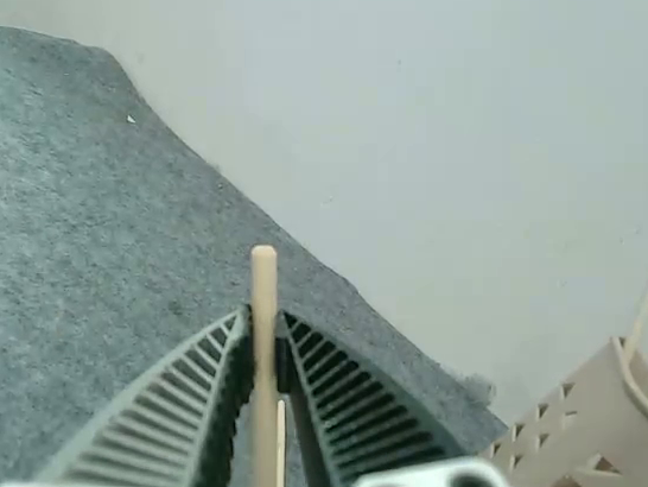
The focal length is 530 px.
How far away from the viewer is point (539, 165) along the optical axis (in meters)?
0.428

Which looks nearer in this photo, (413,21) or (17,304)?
(17,304)

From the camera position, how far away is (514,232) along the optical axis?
1.461ft

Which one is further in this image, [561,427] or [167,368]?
[561,427]

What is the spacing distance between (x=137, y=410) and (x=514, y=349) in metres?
0.429

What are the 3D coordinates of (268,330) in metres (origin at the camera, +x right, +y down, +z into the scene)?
(-0.013, 0.021, 0.128)

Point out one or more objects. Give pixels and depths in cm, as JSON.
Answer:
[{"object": "wooden chopstick", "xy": [261, 276], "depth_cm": 12.9}]

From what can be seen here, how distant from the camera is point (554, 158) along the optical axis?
1.387 ft

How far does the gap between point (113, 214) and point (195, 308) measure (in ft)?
0.283

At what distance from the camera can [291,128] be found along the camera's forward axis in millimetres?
503

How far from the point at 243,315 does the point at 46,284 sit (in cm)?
19.2

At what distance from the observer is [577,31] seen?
15.64 inches

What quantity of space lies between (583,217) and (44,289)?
38.0 centimetres

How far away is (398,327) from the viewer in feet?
1.647

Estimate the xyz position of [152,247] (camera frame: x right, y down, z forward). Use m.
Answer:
(-0.111, 0.003, 0.347)

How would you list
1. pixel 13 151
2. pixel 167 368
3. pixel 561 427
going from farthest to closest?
pixel 13 151, pixel 561 427, pixel 167 368

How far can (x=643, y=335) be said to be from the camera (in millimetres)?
426

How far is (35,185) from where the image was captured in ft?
1.064
